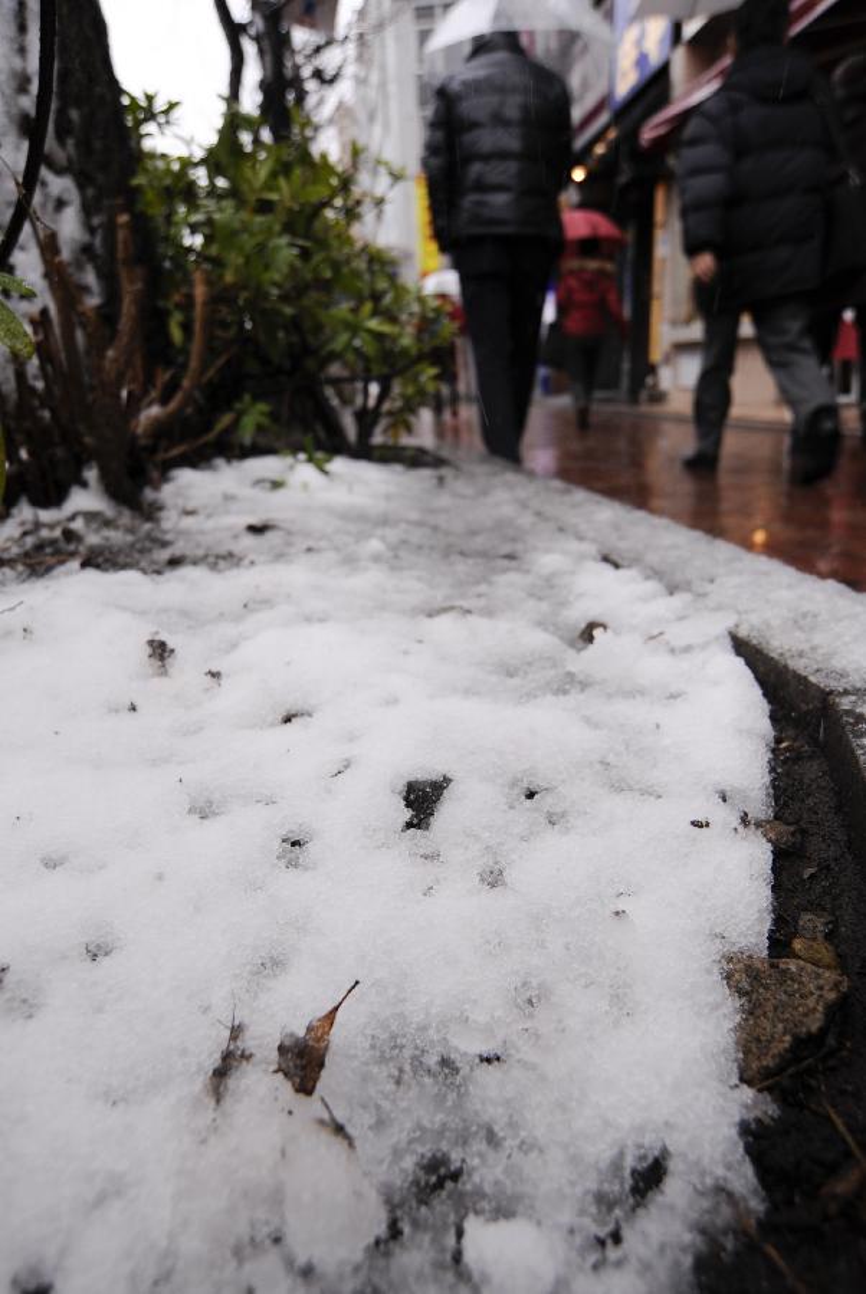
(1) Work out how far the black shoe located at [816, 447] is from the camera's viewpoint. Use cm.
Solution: 337.8 cm
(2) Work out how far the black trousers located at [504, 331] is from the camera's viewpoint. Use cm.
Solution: 411.1 cm
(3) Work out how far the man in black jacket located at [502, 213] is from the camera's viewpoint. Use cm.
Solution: 392.6 cm
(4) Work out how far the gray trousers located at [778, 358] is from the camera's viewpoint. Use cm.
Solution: 362.1 cm
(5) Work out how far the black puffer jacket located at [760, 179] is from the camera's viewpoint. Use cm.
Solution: 359.3 cm
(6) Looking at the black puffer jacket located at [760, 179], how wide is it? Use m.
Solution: 0.521 m
